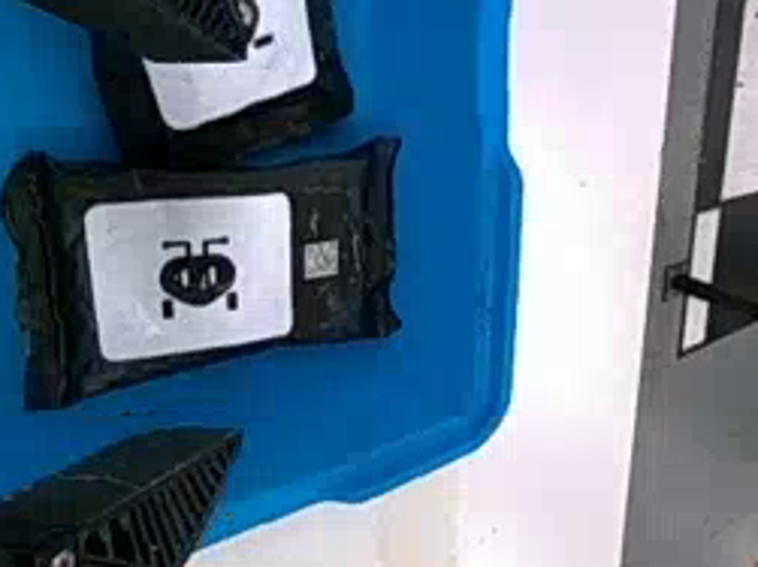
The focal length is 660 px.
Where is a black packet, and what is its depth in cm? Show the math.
Position in the image: (188, 269)
Edge pixels: (19, 282), (393, 266)
Size in the image = √((393 - 19)² + (282 - 266)²) = 374 px
Real size ≈ 13.2 cm
Distance = focal length × real size / size in the image = 660 × 13.2 / 374 = 23.3 cm
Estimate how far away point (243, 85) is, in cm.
21.8
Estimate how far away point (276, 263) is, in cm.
24.0
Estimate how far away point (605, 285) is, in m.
0.411
